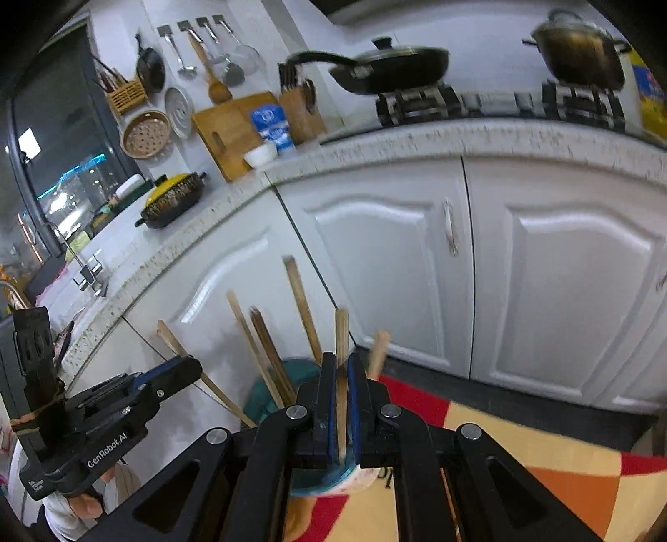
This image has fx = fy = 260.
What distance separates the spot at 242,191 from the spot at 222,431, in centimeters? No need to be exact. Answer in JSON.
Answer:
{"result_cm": 54}
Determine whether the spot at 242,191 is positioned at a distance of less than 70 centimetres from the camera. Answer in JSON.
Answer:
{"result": true}
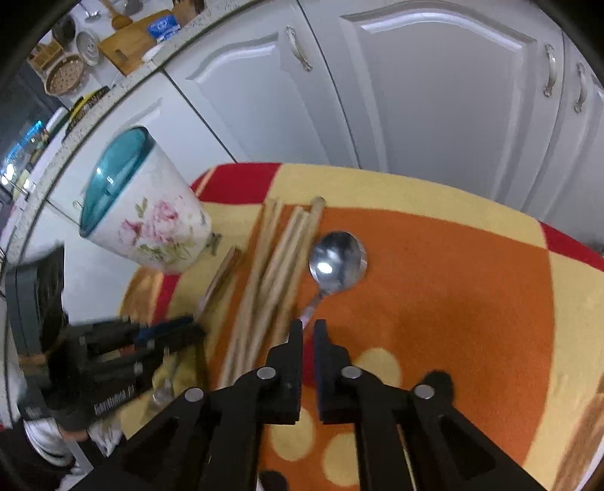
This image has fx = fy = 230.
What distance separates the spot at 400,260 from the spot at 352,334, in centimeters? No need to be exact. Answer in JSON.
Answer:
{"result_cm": 6}
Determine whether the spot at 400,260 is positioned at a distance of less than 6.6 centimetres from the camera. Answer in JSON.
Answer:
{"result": false}
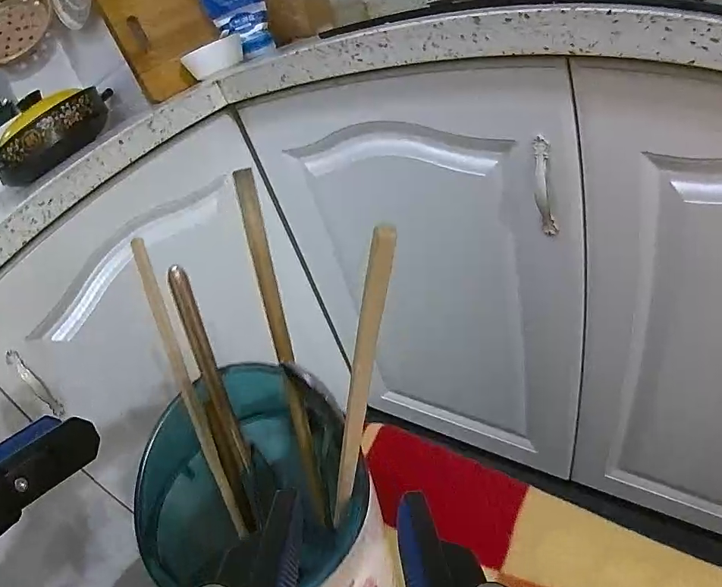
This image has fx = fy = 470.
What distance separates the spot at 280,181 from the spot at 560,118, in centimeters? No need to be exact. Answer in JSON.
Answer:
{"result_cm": 42}
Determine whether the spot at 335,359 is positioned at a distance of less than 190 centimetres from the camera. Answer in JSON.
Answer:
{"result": true}
